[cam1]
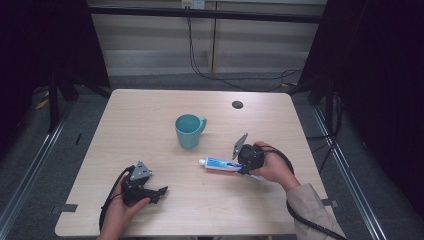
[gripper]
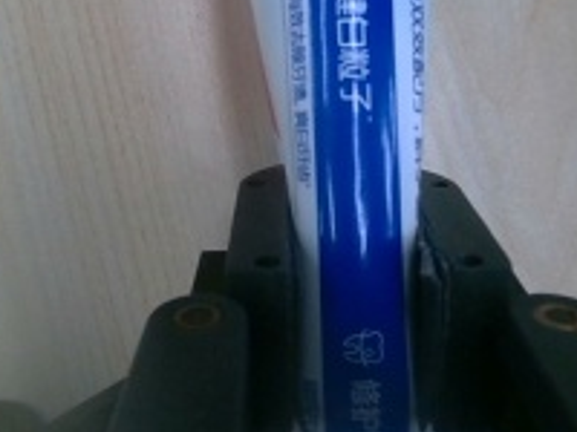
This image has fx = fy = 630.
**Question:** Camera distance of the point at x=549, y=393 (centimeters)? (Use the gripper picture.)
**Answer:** About 6.1 cm.

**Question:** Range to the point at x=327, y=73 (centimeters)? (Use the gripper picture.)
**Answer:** About 7.9 cm.

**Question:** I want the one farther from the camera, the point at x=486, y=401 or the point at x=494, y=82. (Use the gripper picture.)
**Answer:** The point at x=494, y=82.

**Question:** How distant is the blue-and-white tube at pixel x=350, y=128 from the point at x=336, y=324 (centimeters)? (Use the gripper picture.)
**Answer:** About 2.6 cm.

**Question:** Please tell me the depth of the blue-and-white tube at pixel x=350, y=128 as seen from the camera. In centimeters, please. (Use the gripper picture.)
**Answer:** About 8.0 cm.

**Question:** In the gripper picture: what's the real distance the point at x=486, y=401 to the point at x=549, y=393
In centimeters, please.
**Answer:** About 1.9 cm.

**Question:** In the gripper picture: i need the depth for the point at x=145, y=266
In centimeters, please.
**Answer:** About 12.1 cm.

